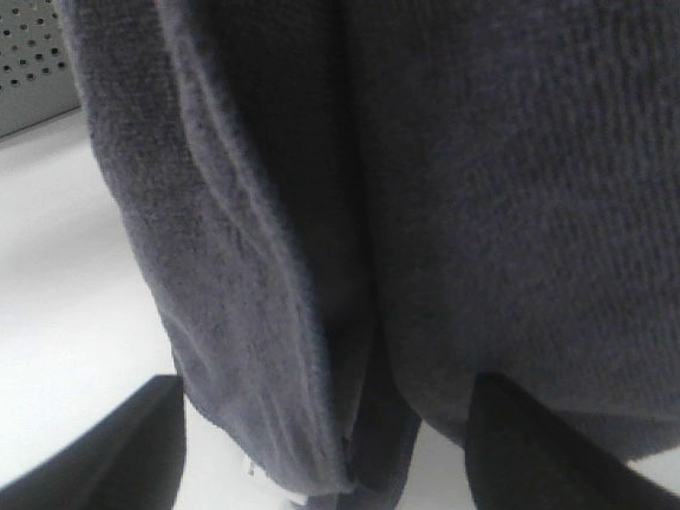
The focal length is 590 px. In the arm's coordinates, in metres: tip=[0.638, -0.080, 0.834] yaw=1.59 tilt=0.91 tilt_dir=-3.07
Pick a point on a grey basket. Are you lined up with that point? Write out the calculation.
Grey basket: at (8, 70)
Going straight down, the gripper lands at: (336, 501)
Error right in the image ≈ -0.180 m
Error up in the image ≈ 0.231 m
Image right, in the arm's axes = (cos(yaw), sin(yaw)) = (cos(1.59), sin(1.59)) = (-0.019, 1.000)
Image up, in the arm's axes = (-sin(yaw), cos(yaw)) = (-1.000, -0.019)
Move = error right × image right + error up × image up = -0.180 × (-0.019, 1.000) + 0.231 × (-1.000, -0.019) = (-0.228, -0.184) m
Goal = tip + move = (0.638, -0.080) + (-0.228, -0.184) = (0.410, -0.264) m
Length of the move = √((-0.228)² + (-0.184)²) = 0.293 m
Lined up (within 0.02 m)? 0.293 ≥ 0.02, so no
